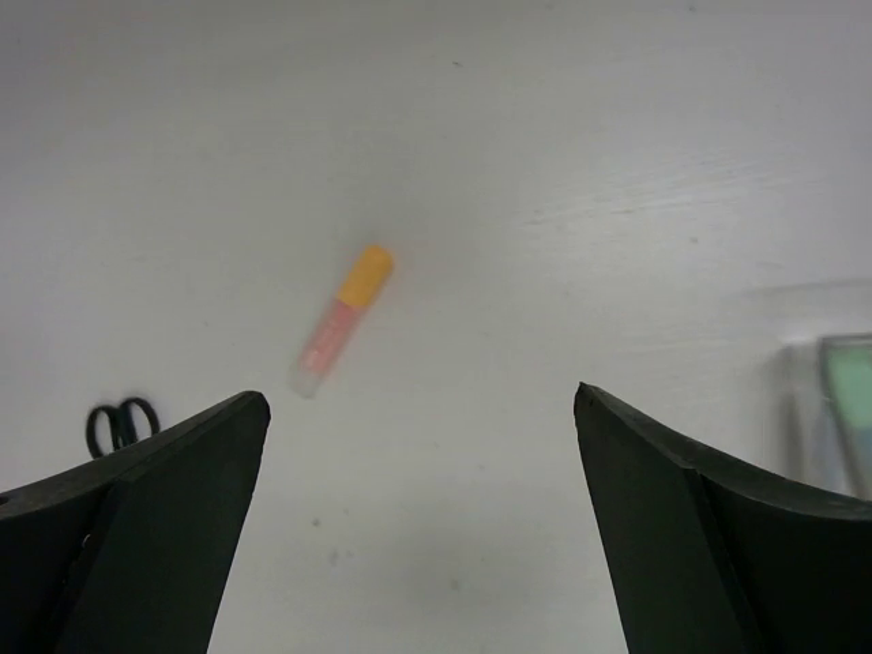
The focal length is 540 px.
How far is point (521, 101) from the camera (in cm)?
37.1
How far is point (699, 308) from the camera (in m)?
0.341
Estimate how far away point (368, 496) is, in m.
0.381
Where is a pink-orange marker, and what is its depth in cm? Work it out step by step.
Location: (344, 320)
Edge pixels: (297, 390), (385, 249)
Size in pixels = √((385 − 297)² + (390 − 249)²) = 166 px
Real size ≈ 12.2 cm
Depth = focal length × real size / size in pixels = 540 × 12.2 / 166 = 39.7 cm
